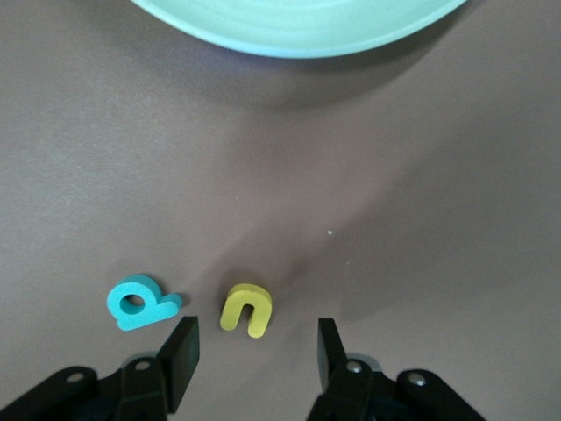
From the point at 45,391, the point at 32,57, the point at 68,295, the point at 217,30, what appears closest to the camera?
the point at 45,391

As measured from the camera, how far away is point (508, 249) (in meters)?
0.171

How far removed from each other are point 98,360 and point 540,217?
23.8 centimetres

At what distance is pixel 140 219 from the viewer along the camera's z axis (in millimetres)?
161

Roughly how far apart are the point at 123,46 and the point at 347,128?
0.103 m

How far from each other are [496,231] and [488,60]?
8.0 centimetres

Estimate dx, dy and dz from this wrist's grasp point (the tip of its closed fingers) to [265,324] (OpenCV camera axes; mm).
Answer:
(2, -4, 5)

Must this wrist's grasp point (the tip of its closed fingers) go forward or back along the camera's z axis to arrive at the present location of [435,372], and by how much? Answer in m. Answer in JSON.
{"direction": "forward", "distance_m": 0.022}

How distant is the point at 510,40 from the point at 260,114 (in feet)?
0.373

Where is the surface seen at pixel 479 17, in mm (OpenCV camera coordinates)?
(85, -83, 144)

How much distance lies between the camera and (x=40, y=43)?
141 mm

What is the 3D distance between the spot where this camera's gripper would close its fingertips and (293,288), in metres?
0.028

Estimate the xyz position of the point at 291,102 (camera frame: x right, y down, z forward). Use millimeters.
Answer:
(4, -48, 150)

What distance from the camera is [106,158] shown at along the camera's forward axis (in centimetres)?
15.4

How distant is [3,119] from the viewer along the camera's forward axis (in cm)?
14.8

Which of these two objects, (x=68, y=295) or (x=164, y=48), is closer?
(x=164, y=48)

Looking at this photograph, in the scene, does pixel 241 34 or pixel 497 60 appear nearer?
pixel 241 34

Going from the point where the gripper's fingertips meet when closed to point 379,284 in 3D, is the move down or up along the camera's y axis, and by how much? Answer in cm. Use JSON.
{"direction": "up", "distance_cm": 2.3}

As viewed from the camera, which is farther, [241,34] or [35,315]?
[35,315]

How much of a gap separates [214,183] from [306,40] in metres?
0.072

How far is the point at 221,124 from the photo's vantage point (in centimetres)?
15.1

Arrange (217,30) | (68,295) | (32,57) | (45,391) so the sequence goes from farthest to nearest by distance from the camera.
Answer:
(68,295) > (32,57) > (217,30) > (45,391)

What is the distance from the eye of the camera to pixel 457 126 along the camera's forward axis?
0.509 ft

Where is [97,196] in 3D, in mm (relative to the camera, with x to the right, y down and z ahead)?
(-86, -7, 157)

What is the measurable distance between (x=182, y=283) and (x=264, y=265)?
42 millimetres

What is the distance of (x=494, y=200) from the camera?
0.164 m

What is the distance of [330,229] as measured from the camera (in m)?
0.165
